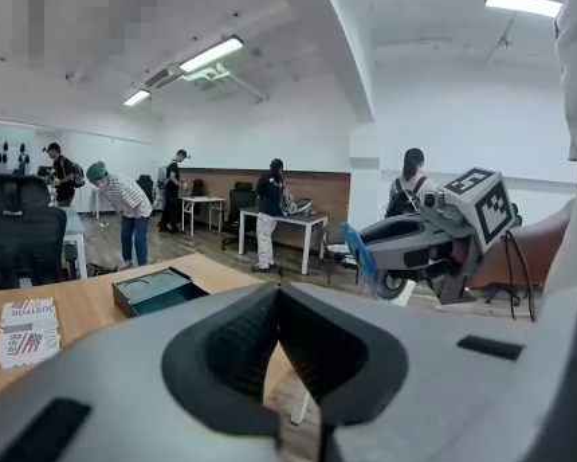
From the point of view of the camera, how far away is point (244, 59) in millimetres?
2523

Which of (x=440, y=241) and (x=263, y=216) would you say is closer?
(x=440, y=241)

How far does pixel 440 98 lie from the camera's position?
208.1cm

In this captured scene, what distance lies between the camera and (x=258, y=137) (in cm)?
353.7

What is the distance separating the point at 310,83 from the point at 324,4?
8.675 feet

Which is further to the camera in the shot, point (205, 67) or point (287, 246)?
point (287, 246)

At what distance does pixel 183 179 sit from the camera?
4.718 meters

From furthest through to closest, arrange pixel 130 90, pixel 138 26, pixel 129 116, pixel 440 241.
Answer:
1. pixel 129 116
2. pixel 130 90
3. pixel 138 26
4. pixel 440 241

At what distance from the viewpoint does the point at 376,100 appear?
8.081 ft

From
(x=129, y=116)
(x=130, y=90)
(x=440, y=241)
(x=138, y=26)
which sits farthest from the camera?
(x=129, y=116)

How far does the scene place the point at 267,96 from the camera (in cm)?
327.6

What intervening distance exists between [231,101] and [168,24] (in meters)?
2.041

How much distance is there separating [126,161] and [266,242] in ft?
16.150

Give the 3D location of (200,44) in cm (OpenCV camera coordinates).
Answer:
(-139.6, -294.0, 220.7)

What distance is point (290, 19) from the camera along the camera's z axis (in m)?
1.670

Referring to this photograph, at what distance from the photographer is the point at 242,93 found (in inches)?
134.50

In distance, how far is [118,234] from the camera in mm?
3252

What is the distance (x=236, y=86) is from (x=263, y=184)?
2048 millimetres

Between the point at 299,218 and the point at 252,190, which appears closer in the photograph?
the point at 299,218

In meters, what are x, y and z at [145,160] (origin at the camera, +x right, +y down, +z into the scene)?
(-4.224, -1.933, 4.878)

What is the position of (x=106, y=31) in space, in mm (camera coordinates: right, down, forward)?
(-2913, -3028, 1471)

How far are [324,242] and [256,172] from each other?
5.904ft

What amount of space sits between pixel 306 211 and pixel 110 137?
5460 mm
